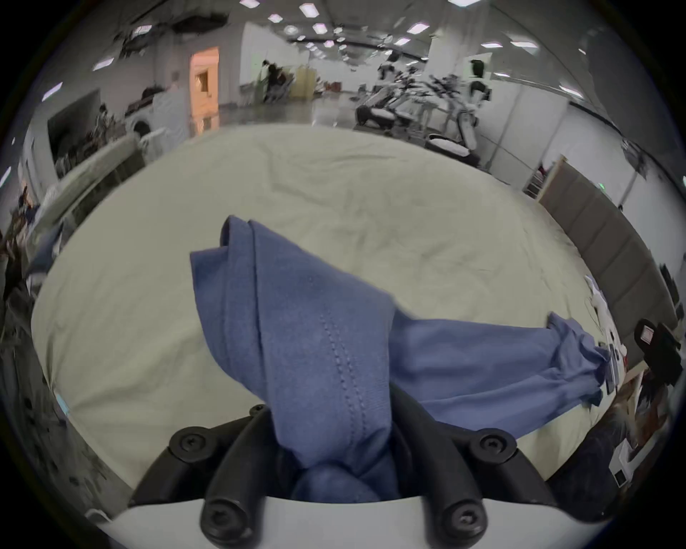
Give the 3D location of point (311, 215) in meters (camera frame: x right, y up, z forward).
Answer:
(-0.051, 0.096, 0.311)

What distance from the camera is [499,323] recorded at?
0.755 ft

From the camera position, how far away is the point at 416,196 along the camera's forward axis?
0.415 metres

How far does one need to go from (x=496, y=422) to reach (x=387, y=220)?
0.319 metres

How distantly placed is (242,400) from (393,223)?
0.324 metres

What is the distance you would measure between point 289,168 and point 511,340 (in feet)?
1.699

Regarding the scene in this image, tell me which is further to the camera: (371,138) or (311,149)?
(371,138)

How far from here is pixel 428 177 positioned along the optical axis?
51.8 cm

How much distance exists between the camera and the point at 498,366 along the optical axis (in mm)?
160

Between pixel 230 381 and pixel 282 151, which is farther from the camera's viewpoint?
pixel 282 151

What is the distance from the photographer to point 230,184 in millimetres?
354

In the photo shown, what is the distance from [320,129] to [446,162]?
56.0 cm

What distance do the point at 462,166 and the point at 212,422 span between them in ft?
3.709

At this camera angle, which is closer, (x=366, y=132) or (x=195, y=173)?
(x=195, y=173)

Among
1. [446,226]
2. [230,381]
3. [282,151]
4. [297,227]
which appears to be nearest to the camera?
[230,381]

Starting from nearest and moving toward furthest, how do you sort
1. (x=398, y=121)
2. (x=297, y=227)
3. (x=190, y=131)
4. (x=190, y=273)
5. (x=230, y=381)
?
(x=230, y=381)
(x=190, y=273)
(x=297, y=227)
(x=190, y=131)
(x=398, y=121)

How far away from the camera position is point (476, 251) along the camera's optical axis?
1.066 ft

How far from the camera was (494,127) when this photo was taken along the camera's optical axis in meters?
2.171

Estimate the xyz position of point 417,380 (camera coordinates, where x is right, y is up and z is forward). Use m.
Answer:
(0.063, -0.090, 0.152)

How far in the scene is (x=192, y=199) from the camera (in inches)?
12.33

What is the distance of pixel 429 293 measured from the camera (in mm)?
247

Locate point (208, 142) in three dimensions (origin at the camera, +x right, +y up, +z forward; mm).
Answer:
(-524, 520, 564)

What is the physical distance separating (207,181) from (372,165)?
16.39 inches
